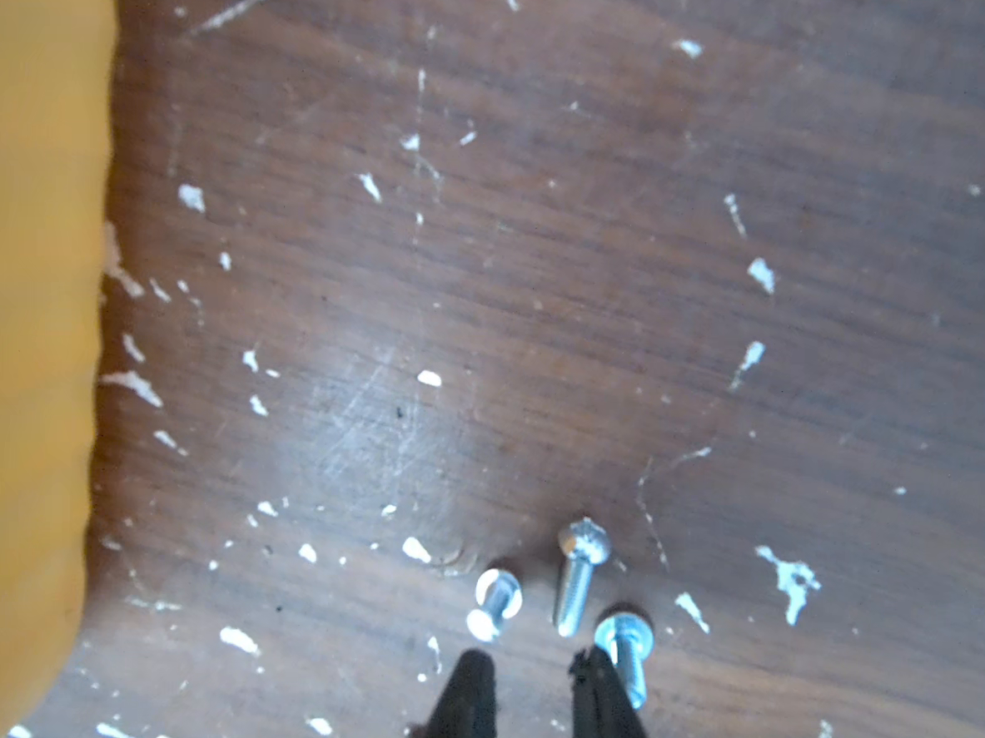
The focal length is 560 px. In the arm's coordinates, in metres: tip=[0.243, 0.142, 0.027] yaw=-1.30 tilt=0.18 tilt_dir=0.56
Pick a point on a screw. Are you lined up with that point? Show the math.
Screw: pixel (583, 539)
Where the gripper would land: (532, 603)
Offset right in the image ≈ 0.009 m
Offset up in the image ≈ 0.018 m
Image right, in the arm's axes = (cos(yaw), sin(yaw)) = (cos(-1.30), sin(-1.30)) = (0.267, -0.964)
Image up, in the arm's axes = (-sin(yaw), cos(yaw)) = (0.964, 0.267)
Move = offset right × image right + offset up × image up = 0.009 × (0.267, -0.964) + 0.018 × (0.964, 0.267) = (0.020, -0.004) m
New position = tip + move = (0.243, 0.142) + (0.020, -0.004) = (0.263, 0.138) m
Distance to move = √(0.020² + (-0.004)²) = 0.02040 m
Lined up (within 0.02 m)? 0.02040 ≥ 0.02, so no
